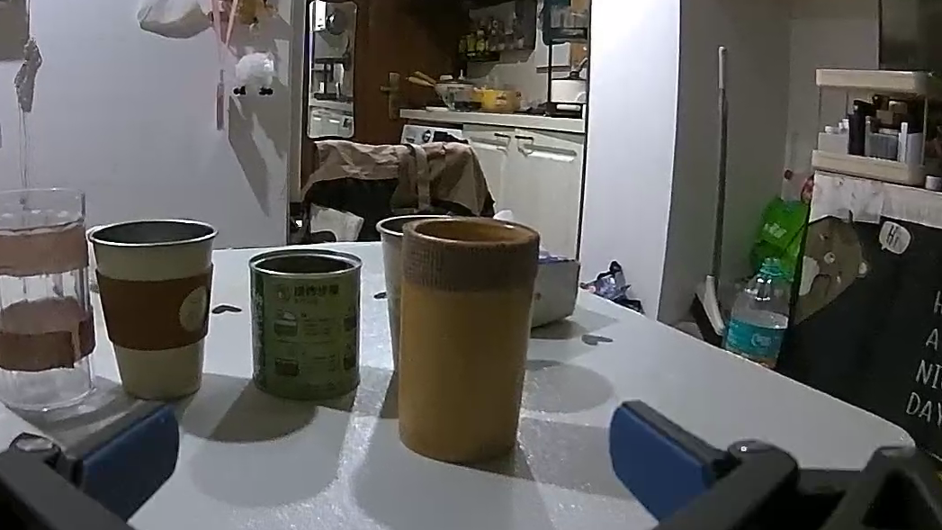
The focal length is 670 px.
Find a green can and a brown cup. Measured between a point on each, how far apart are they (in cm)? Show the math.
Green can: at (302, 292), depth ~ 39.1 cm
Brown cup: at (467, 272), depth ~ 31.2 cm
Gap across the image ~ 9.0 cm
Depth gap = 39.1 - 31.2 = 7.9 cm
Distance = sqrt(gap across the image**2 + depth gap**2) = sqrt(9.0**2 + 7.9**2) = 12.0 cm
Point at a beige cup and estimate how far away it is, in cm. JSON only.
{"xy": [152, 268], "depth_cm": 36.5}
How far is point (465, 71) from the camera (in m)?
3.66
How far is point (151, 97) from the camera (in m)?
1.27
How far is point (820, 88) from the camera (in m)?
1.39
